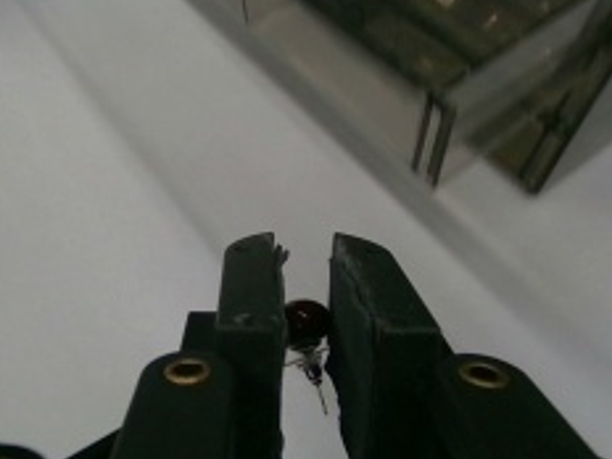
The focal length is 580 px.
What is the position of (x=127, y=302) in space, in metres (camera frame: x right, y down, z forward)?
(-0.066, 0.027, 0.205)

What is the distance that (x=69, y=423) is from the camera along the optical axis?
0.600 feet

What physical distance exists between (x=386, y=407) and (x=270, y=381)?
0.050 ft

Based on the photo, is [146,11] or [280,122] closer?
[280,122]

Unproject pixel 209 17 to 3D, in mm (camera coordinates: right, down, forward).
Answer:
(-48, -105, 281)

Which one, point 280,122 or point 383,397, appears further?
point 280,122

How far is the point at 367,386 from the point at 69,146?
0.681 ft

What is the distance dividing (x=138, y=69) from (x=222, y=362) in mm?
225

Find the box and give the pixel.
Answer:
(478, 40)

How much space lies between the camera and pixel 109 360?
194 millimetres

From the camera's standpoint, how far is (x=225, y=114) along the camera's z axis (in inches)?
9.82

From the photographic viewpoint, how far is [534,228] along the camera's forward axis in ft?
0.729

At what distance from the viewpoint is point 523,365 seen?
0.643 ft

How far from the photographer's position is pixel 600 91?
179 mm

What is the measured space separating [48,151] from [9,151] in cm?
1.8

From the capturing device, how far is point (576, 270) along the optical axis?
8.42 inches

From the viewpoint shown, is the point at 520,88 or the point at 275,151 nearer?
the point at 520,88

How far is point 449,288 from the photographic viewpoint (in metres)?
0.209
